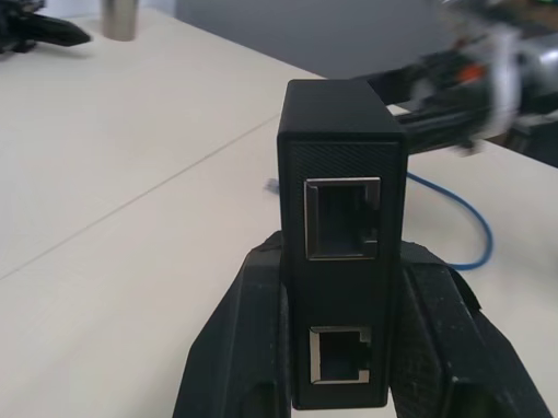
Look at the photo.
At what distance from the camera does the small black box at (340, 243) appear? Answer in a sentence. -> The small black box at (340, 243) sits about 7.3 centimeters away.
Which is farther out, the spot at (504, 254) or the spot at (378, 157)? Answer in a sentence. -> The spot at (504, 254) is farther.
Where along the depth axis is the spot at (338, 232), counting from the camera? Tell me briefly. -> Roughly 7.3 centimeters from the viewpoint.
